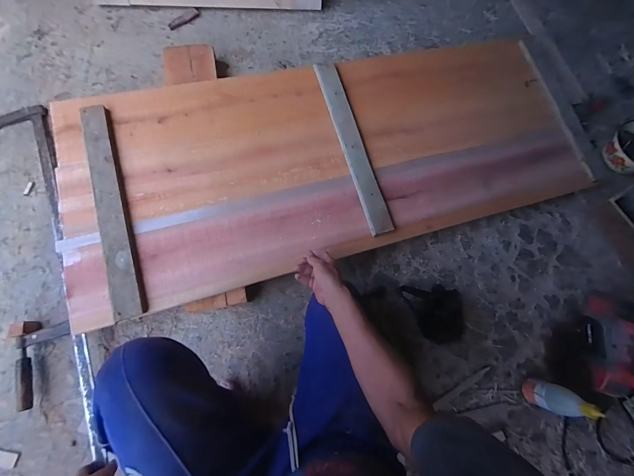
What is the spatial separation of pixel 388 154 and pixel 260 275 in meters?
0.52

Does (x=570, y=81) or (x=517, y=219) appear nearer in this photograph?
(x=517, y=219)

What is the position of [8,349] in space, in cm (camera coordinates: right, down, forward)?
(-75.9, 27.4, 70.3)

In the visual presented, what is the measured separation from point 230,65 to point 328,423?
108.0cm

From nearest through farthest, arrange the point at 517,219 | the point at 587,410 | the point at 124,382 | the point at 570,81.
the point at 124,382 < the point at 587,410 < the point at 517,219 < the point at 570,81

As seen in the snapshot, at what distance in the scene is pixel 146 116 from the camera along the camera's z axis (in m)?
0.80

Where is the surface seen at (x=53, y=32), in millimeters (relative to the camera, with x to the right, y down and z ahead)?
(-886, -691, 962)

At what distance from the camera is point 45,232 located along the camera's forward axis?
793 mm

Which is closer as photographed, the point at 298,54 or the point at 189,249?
the point at 189,249

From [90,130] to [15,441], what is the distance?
2.530 feet

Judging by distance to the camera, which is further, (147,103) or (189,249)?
(147,103)

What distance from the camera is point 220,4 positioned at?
3.382 ft

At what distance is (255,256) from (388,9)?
3.539 ft

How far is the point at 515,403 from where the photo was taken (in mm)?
785

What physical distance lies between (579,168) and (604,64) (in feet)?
1.74

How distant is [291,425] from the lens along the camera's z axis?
1.565 ft

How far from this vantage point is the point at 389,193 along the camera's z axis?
855 mm

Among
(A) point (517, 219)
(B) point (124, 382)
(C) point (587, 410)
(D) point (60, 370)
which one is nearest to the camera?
(B) point (124, 382)

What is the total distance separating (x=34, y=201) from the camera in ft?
2.64

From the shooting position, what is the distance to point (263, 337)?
77.8 centimetres

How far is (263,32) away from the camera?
1023mm

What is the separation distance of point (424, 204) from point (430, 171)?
0.349 ft

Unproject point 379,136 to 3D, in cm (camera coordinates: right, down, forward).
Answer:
(19.0, -30.6, 86.4)
